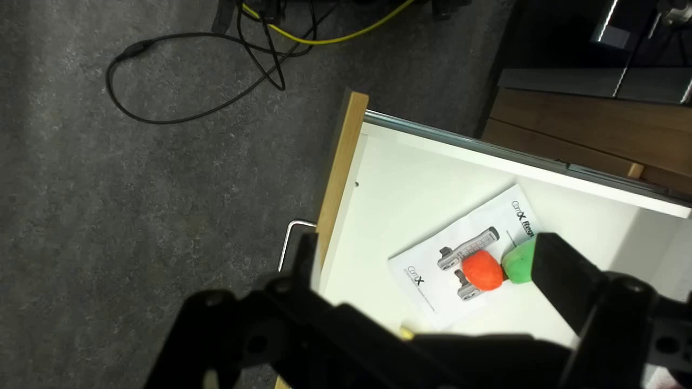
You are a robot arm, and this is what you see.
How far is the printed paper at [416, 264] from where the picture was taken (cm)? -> 56.5 centimetres
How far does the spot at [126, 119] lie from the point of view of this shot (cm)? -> 122.1 centimetres
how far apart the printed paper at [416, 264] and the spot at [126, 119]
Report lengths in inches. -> 42.1 inches
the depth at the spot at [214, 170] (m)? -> 1.271 metres
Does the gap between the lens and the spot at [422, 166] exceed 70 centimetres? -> No
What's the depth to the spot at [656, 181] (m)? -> 0.518 metres
